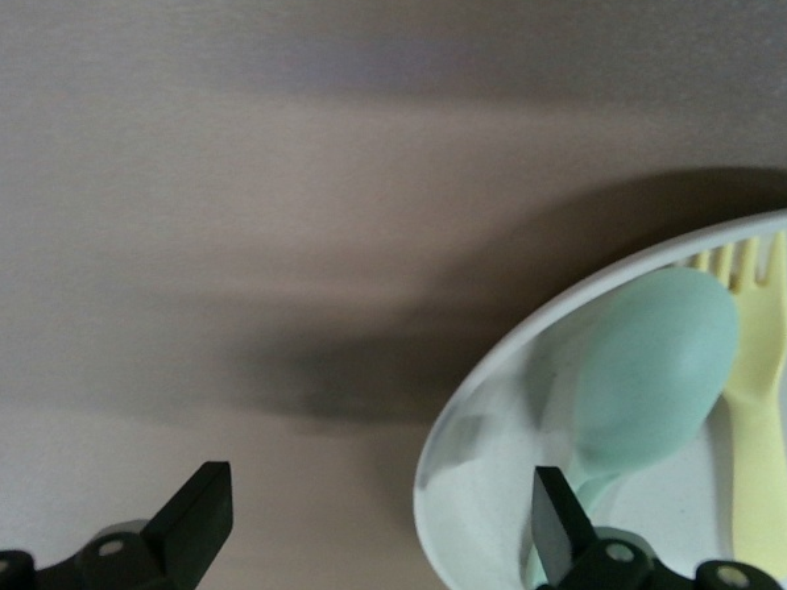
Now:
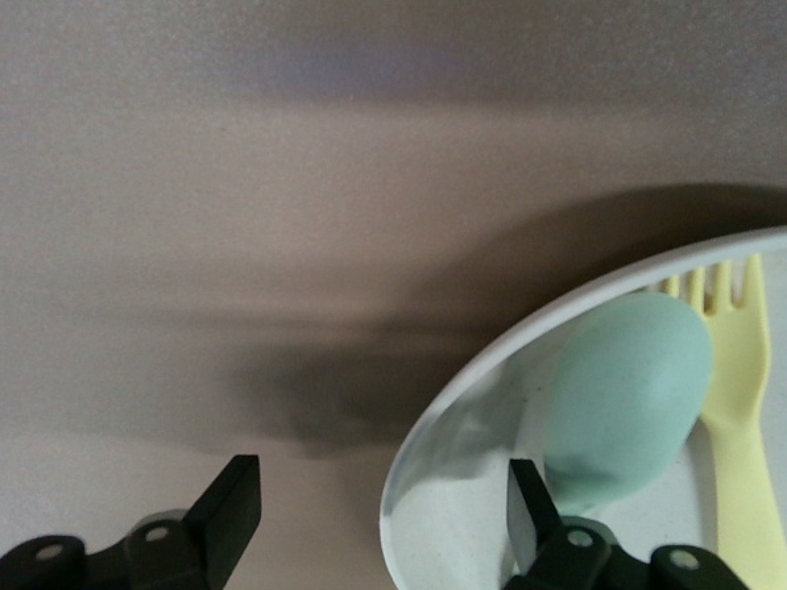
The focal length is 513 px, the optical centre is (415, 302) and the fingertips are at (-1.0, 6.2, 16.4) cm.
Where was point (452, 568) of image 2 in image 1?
[476, 539]
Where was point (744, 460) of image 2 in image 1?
[762, 436]
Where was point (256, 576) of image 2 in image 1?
[273, 550]
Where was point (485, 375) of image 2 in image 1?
[518, 351]
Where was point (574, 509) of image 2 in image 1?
[599, 479]
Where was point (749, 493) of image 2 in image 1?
[765, 469]
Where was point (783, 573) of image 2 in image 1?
out of view
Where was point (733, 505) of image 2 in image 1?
[750, 480]
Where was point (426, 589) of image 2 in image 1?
[452, 559]
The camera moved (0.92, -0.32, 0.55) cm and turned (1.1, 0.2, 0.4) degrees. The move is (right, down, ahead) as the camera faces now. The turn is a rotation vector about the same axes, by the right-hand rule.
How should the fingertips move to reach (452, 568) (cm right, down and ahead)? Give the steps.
Same point in image 1: (476, 539)
Lens distortion: small
With the camera's turn undone = (476, 539) rotated by (-1.1, -0.2, -0.4) degrees = (476, 551)
Parallax in x = 476 − 452 = 24 px
Pixels from centre = 476 − 415 = 61 px
Depth = (focal length × move right − pixels from centre × move ahead) ÷ parallax = (513 × 0.92 − 61 × 0.55) ÷ 24 = (471.96 − 33.55) ÷ 24 = 438.41 ÷ 24 = 18.3 cm
Right of the camera = (x − centre x) × depth ÷ focal length = (452 − 415) × 18.3 ÷ 513 = 1.3 cm
Down from the camera = (y − centre y) × depth ÷ focal length = (568 − 302) × 18.3 ÷ 513 = 9.5 cm
From the fingertips = (right, down, depth) − fingertips = (1.3, 9.5, 18.3) − (-1.0, 6.2, 16.4) = (2.3, 3.3, 1.9) cm
Between the fingers? no
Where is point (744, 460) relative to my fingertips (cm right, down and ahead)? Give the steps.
Same point in image 1: (762, 436)
Lens distortion: small
With the camera's turn undone = (762, 436) rotated by (-1.1, -0.2, -0.4) degrees = (762, 444)
Parallax in x = 762 − 744 = 18 px
Pixels from centre = 762 − 415 = 347 px
Depth = (focal length × move right − pixels from centre × move ahead) ÷ parallax = (513 × 0.92 − 347 × 0.55) ÷ 18 = (471.96 − 190.85) ÷ 18 = 281.11 ÷ 18 = 15.6 cm
Right of the camera = (x − centre x) × depth ÷ focal length = (744 − 415) × 15.6 ÷ 513 = 10.0 cm
Down from the camera = (y − centre y) × depth ÷ focal length = (460 − 302) × 15.6 ÷ 513 = 4.8 cm
From the fingertips = (right, down, depth) − fingertips = (10.0, 4.8, 15.6) − (-1.0, 6.2, 16.4) = (11.0, -1.4, -0.8) cm
Between the fingers? no
